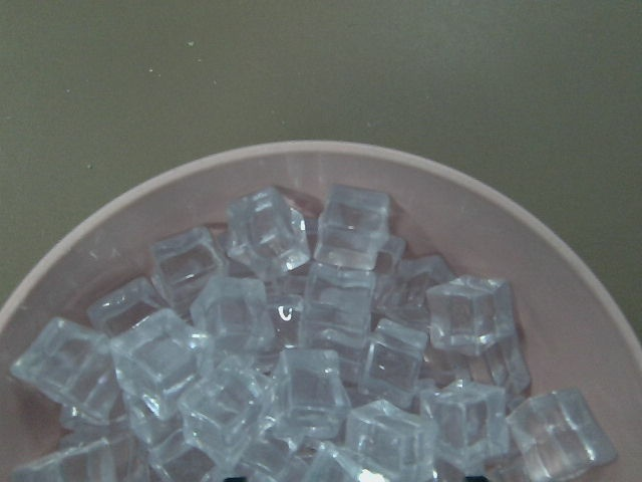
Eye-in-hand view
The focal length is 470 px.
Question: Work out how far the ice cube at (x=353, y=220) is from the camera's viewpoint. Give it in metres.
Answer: 0.162 metres

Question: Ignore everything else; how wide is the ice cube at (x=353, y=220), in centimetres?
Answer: 2.5 centimetres

